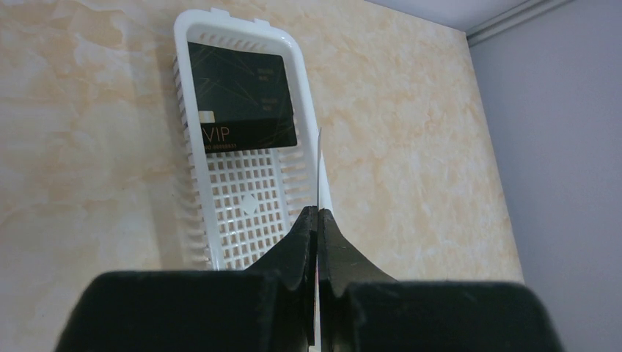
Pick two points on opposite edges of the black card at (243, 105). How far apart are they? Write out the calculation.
True size ≈ 7.7 cm
Edge pixels: (237, 51), (249, 149)
Apparent size = √((249 - 237)² + (149 - 51)²) = 99 px
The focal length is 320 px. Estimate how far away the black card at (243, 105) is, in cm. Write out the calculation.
Depth = focal length · true size / apparent size = 320 · 7.7 / 99 = 24.9 cm
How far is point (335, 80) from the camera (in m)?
0.35
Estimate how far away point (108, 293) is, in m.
0.03
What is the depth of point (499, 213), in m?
0.60
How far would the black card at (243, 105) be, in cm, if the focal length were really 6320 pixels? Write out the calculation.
Depth = focal length · true size / apparent size = 6320 · 7.7 / 99 = 491.6 cm
